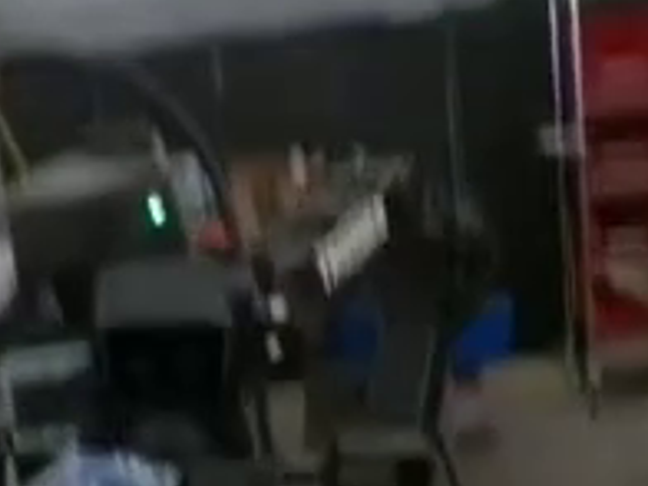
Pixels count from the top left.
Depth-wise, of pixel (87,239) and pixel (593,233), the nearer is pixel (87,239).
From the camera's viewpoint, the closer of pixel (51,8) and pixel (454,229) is pixel (454,229).
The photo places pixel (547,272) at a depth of 422 centimetres.
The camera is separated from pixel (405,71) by 424 centimetres.
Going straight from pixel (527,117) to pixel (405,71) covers 49 centimetres.
